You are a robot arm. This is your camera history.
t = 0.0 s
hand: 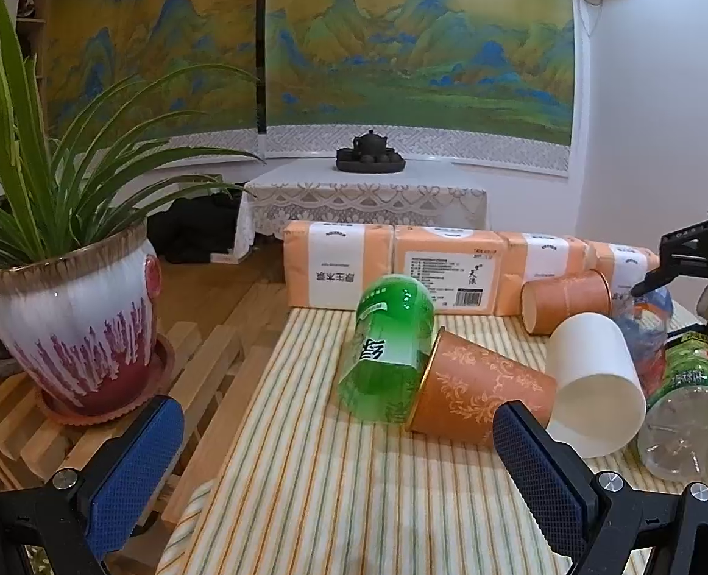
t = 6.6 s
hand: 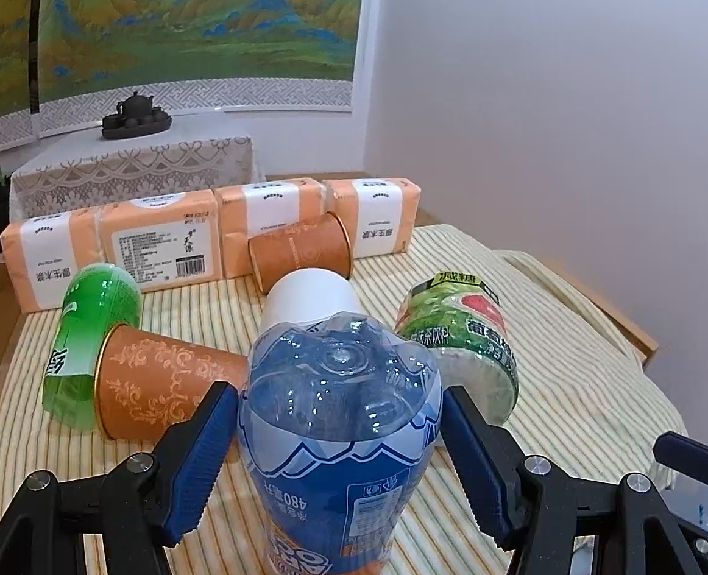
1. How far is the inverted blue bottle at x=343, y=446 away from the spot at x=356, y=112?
185.7 cm.
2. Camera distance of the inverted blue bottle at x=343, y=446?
8.5 cm.
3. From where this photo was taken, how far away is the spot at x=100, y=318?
20.4 cm.
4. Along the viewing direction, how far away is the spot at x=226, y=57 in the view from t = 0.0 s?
143.5 cm.
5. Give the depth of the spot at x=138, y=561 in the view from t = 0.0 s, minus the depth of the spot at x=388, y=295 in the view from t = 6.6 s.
-22.2 cm.
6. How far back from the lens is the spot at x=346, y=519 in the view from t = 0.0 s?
18.0 cm.
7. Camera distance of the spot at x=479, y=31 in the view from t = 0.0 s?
132.4 cm.
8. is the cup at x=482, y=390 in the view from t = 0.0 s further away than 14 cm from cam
Yes.
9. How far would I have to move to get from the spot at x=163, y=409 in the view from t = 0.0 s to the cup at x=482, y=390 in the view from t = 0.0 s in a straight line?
17.2 cm.
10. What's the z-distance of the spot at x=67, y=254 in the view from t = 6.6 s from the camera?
26.7 cm.
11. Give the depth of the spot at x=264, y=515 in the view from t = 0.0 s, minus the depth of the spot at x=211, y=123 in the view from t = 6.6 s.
-94.2 cm.
